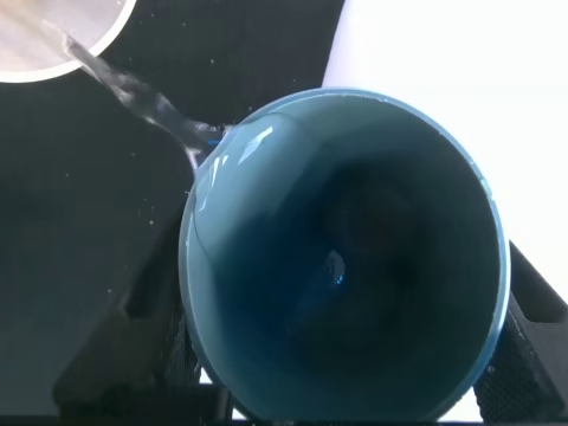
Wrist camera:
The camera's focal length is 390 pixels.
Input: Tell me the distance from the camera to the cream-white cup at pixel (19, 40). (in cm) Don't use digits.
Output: Thirteen centimetres.
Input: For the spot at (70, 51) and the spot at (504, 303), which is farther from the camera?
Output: The spot at (70, 51).
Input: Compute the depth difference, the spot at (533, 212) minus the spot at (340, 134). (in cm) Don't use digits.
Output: Thirty-six centimetres.
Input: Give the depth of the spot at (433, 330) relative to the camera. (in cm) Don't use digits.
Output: Ten centimetres.
